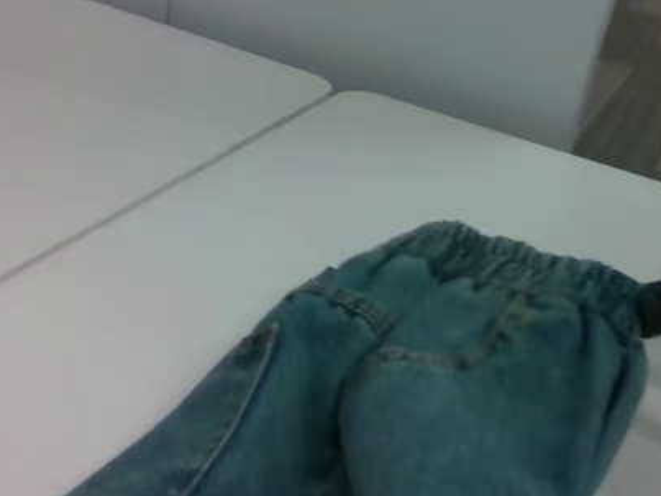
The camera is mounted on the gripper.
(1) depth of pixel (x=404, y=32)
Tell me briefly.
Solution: Approximately 85.2 centimeters.
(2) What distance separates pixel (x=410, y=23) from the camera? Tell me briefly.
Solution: 84.7 centimeters, roughly.
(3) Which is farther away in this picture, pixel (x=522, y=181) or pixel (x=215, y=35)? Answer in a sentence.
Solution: My answer is pixel (x=215, y=35).
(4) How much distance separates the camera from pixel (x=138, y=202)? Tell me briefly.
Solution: Maybe 62.9 centimeters.
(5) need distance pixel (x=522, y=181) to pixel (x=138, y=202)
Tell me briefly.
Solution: Best guess: 28.4 centimeters.
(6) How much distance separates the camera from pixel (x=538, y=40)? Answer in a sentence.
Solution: The depth is 80.7 centimeters.
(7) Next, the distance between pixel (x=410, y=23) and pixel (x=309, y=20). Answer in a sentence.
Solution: I'd say 9.7 centimeters.
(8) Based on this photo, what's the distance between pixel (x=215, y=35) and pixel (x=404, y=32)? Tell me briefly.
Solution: About 18.9 centimeters, straight-line.
